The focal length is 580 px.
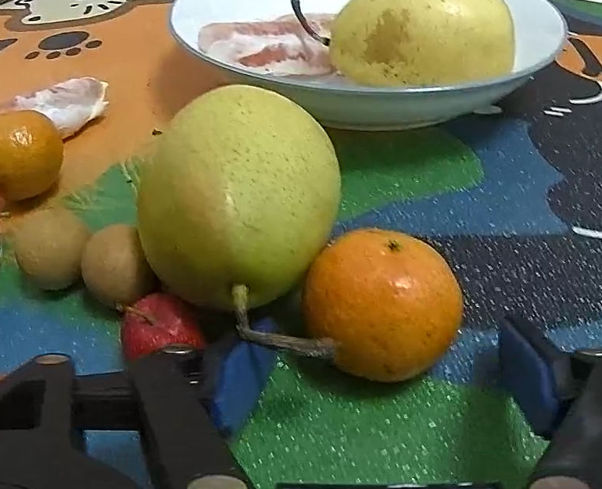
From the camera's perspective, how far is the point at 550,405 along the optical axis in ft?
0.305

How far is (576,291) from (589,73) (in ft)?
0.612

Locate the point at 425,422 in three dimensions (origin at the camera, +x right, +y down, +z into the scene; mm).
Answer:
(32, 49, 150)

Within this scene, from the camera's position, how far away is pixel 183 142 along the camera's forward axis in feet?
0.495

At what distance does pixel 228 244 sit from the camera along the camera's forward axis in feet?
0.456

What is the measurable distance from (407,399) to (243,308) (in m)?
0.054

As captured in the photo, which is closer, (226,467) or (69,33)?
(226,467)

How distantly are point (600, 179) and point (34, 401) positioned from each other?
227mm

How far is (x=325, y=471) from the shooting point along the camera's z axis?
0.141m

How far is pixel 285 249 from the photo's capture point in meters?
0.145

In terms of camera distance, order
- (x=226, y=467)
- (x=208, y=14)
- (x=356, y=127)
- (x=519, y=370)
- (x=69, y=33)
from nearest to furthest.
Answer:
(x=226, y=467), (x=519, y=370), (x=356, y=127), (x=208, y=14), (x=69, y=33)

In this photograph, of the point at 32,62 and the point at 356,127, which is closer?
the point at 356,127

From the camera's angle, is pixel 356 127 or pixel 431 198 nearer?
pixel 431 198

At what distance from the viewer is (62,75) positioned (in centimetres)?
31.6

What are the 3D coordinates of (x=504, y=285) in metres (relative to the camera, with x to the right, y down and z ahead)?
(0.067, 0.014, 0.185)

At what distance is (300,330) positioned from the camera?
17.1 centimetres

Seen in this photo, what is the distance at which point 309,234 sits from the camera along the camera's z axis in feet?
0.493

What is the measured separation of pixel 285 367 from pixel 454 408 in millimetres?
49

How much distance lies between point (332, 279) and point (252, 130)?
0.143ft

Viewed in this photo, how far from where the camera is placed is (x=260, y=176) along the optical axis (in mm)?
144

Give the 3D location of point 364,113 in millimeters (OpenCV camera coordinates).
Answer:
(25, -51, 223)

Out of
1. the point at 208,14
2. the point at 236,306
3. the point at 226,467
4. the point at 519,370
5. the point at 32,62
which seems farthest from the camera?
the point at 32,62

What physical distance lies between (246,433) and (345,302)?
0.045 m
